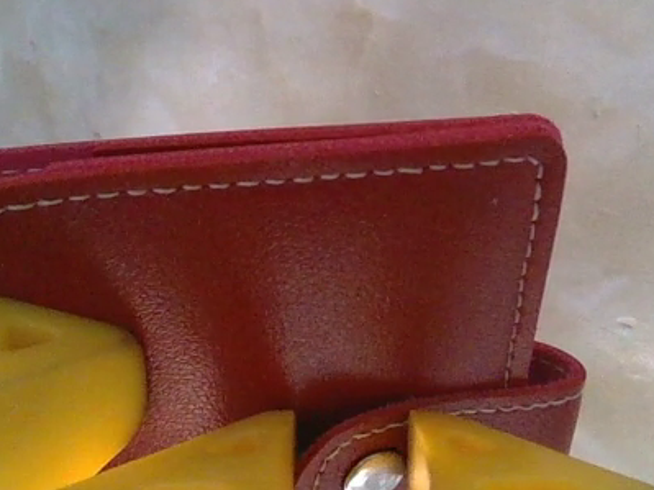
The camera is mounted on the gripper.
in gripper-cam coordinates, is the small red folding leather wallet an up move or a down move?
Move the hand up.

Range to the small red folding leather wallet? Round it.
8 cm.

